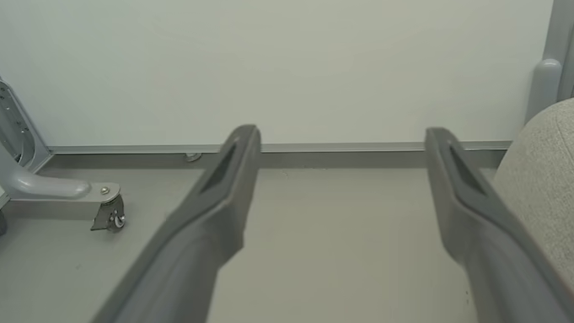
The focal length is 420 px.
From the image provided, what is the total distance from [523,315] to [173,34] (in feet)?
2.432

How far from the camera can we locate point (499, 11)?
0.578 metres

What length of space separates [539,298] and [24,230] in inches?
40.34

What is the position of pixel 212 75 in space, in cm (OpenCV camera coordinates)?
(-13.3, -15.8, 75.6)

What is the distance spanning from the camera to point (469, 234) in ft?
0.257

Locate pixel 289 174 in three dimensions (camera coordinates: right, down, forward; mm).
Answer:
(8, 26, 894)

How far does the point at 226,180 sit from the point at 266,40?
2.073 ft

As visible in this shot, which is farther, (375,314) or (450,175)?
(375,314)

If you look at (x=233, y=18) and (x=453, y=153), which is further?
(x=233, y=18)

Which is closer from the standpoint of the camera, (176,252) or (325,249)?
(176,252)

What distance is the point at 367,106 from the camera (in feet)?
2.398

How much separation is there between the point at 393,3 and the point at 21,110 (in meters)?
0.793

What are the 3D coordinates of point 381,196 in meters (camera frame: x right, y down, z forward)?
(0.187, 0.067, 0.796)

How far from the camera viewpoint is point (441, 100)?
69.2 cm

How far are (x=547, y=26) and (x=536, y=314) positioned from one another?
26.36 inches

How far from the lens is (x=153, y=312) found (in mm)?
69

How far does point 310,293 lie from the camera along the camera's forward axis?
2.164 feet

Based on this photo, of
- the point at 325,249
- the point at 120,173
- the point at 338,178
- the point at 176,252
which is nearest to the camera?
the point at 176,252

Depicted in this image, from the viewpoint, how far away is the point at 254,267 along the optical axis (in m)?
0.720

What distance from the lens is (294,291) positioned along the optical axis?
670mm

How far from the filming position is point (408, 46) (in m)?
0.644

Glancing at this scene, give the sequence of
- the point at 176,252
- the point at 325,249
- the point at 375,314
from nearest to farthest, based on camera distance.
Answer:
the point at 176,252 < the point at 375,314 < the point at 325,249

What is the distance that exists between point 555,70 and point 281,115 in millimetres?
473
